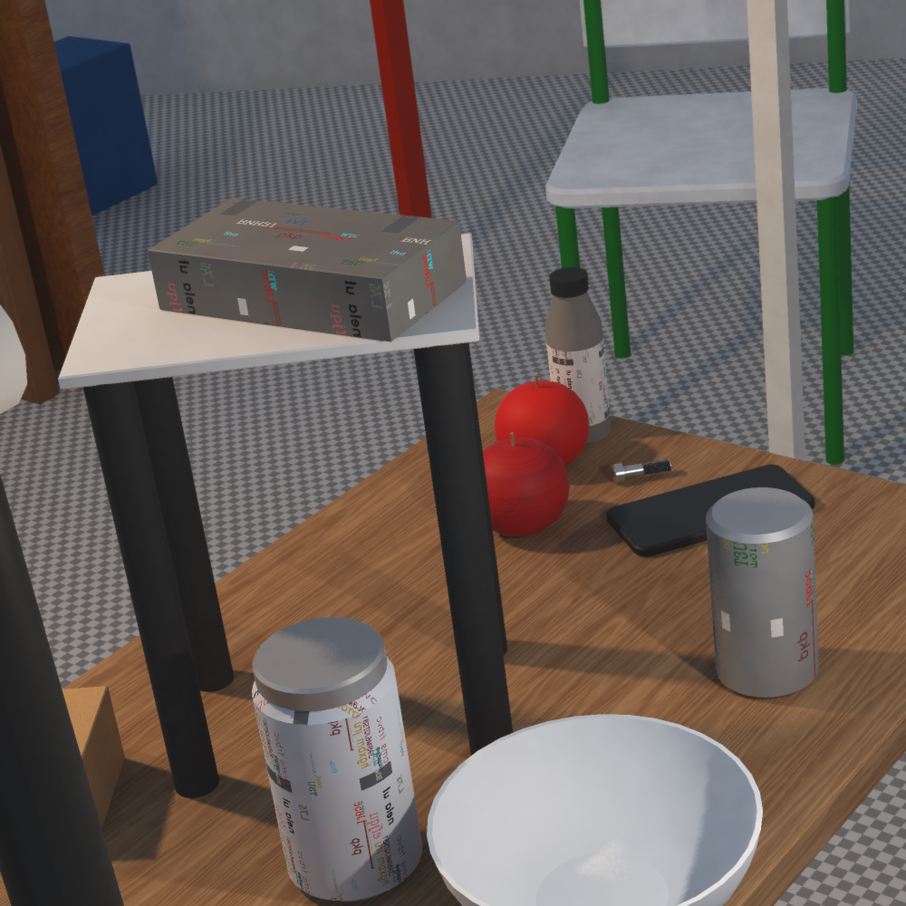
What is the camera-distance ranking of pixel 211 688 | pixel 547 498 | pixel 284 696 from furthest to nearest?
1. pixel 547 498
2. pixel 211 688
3. pixel 284 696

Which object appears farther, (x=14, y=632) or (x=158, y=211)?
(x=158, y=211)

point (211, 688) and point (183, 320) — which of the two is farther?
point (211, 688)

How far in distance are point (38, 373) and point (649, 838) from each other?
2.551 meters

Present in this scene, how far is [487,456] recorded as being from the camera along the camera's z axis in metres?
1.450

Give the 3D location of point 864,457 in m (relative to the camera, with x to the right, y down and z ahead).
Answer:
(0.629, 0.008, 3.013)

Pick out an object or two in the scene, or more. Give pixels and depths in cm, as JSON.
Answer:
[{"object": "can", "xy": [763, 592], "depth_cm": 121.5}, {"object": "bolt", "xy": [639, 469], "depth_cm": 152.0}]

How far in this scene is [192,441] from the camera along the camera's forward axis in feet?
10.940

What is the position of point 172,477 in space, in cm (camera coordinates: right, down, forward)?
(-17.9, 1.6, 126.2)

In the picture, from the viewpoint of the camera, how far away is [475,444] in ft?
3.725

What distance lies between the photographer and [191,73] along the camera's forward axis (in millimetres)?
5091

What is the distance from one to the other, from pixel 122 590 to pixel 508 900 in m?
1.895

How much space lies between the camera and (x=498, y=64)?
16.090 ft

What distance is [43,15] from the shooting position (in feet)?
10.858

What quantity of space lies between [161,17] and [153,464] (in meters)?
3.976

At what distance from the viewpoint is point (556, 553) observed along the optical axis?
144.6 cm

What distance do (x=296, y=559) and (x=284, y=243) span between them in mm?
404

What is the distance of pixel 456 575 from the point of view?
116.6 centimetres
